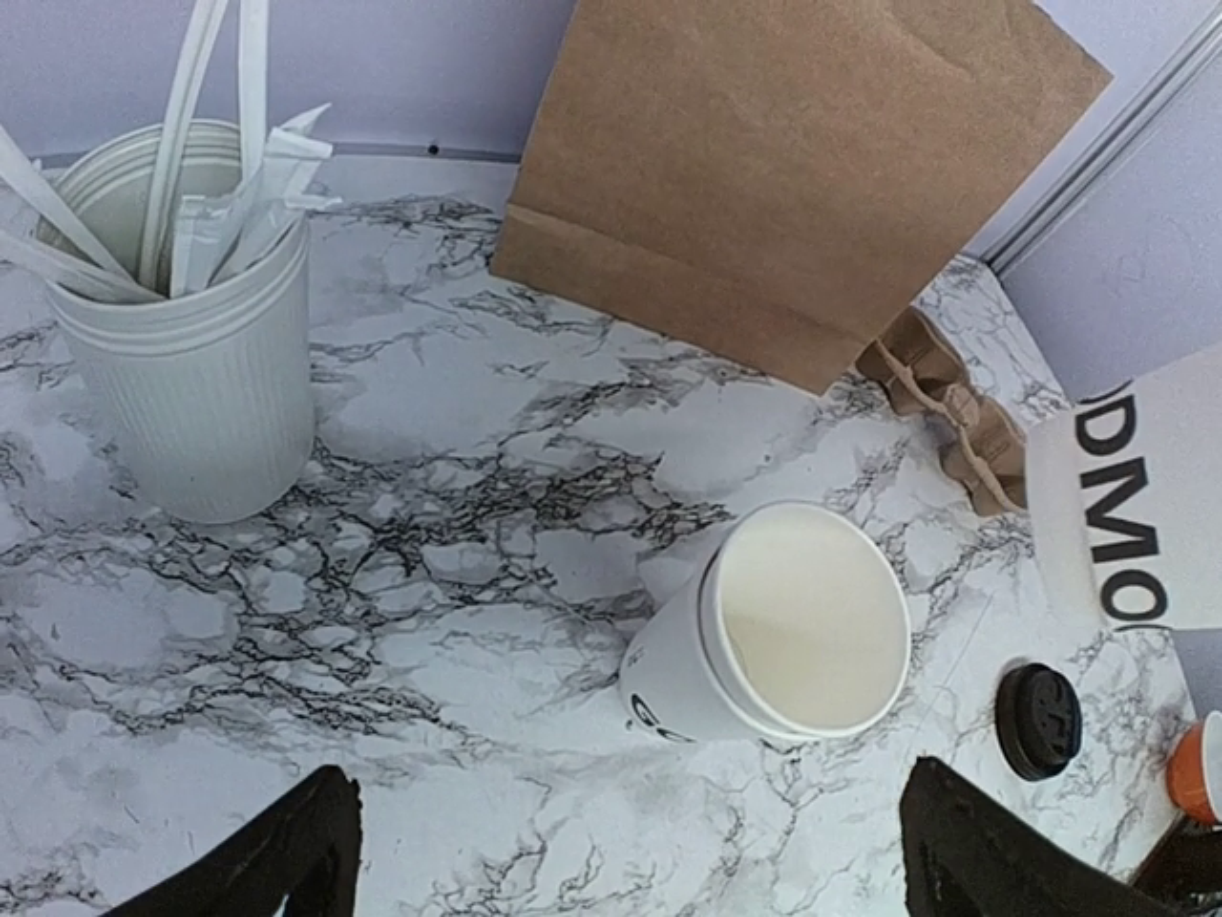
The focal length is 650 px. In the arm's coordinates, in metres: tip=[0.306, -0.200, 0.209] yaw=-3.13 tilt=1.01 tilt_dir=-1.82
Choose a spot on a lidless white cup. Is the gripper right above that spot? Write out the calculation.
Lidless white cup: pixel (697, 682)
Spot straight below the gripper: (464, 807)
Gap right in the picture ≈ 0.067 m
Gap up in the picture ≈ 0.044 m
Picture right, in the arm's axes = (cos(yaw), sin(yaw)) = (cos(-3.13), sin(-3.13)) = (-1.000, -0.012)
Picture up, in the arm's axes = (-sin(yaw), cos(yaw)) = (0.012, -1.000)
Move = gap right * picture right + gap up * picture up = 0.067 * (-1.000, -0.012) + 0.044 * (0.012, -1.000) = (-0.066, -0.045) m
Goal = tip + move = (0.306, -0.200) + (-0.066, -0.045) = (0.240, -0.245) m
Distance to move = sqrt((-0.066)^2 + (-0.045)^2) = 0.080 m
Lined up (within 0.02 m)? 0.080 >= 0.02, so no
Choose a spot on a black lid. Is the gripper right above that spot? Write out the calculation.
Black lid: pixel (1037, 698)
Spot straight below the gripper: (464, 807)
Gap right in the picture ≈ 0.387 m
Gap up in the picture ≈ 0.046 m
Picture right, in the arm's axes = (cos(yaw), sin(yaw)) = (cos(-3.13), sin(-3.13)) = (-1.000, -0.012)
Picture up, in the arm's axes = (-sin(yaw), cos(yaw)) = (0.012, -1.000)
Move = gap right * picture right + gap up * picture up = 0.387 * (-1.000, -0.012) + 0.046 * (0.012, -1.000) = (-0.386, -0.051) m
Goal = tip + move = (0.306, -0.200) + (-0.386, -0.051) = (-0.080, -0.251) m
Distance to move = sqrt((-0.386)^2 + (-0.051)^2) = 0.389 m
Lined up (within 0.02 m)? 0.389 >= 0.02, so no
